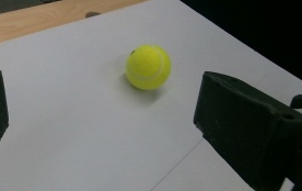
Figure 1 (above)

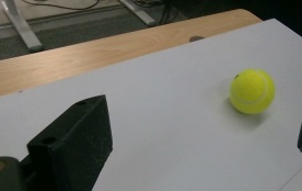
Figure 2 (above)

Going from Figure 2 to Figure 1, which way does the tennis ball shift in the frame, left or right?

left

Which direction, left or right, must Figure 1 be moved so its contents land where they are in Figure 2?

right

